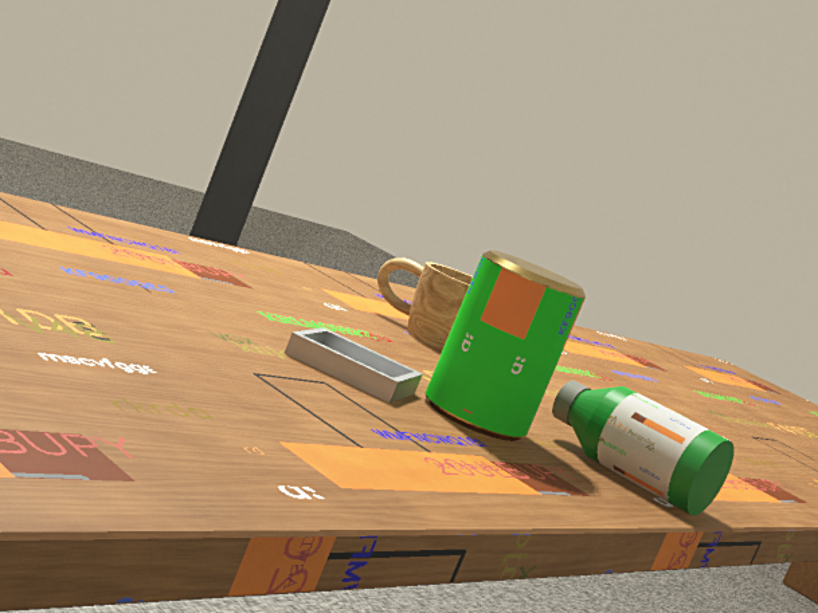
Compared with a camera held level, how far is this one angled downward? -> about 9 deg
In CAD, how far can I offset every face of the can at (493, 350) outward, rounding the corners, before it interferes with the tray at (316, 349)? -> about 0.6 centimetres
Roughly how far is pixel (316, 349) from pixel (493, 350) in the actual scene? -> about 11.4 centimetres
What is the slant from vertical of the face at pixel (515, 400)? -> about 0 deg
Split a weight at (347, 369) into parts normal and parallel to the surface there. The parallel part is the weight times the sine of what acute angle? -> about 90 deg
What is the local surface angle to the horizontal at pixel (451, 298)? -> about 88 deg
